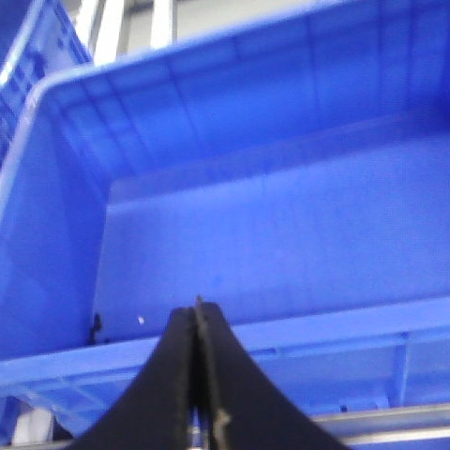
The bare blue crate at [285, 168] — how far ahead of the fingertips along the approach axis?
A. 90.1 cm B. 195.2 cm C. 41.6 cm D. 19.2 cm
C.
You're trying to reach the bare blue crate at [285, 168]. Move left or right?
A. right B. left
A.
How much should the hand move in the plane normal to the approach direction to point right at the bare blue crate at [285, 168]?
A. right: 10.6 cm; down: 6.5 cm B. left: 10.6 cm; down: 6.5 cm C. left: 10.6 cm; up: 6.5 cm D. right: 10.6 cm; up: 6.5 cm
A.
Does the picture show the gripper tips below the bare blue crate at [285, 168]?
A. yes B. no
A.
